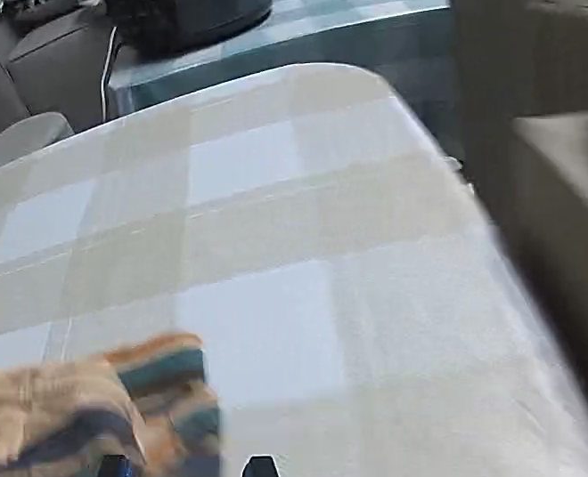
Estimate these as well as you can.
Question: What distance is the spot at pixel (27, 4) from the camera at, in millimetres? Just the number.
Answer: 1468

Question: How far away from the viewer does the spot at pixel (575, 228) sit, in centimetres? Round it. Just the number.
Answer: 20

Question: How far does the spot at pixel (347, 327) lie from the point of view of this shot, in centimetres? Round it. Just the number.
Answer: 23

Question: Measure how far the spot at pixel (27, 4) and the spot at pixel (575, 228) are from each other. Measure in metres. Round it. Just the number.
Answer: 1.73

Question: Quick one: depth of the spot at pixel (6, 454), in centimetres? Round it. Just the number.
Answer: 19

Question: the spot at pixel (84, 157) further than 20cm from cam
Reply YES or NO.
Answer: YES

